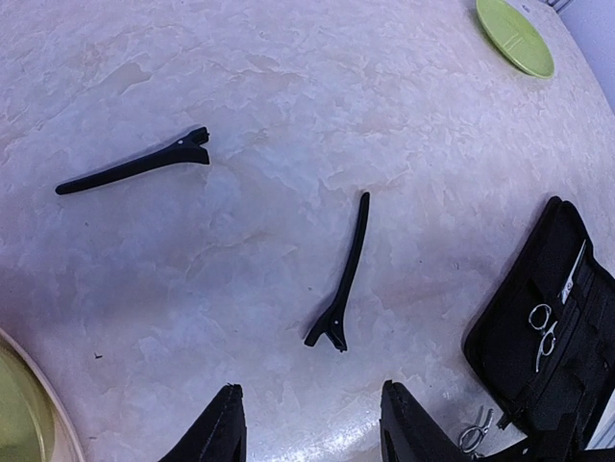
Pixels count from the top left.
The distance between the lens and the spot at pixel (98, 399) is 0.17 m.
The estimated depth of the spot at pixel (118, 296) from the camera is 0.19 m.
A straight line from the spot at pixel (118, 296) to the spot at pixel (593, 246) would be 0.50 m long.
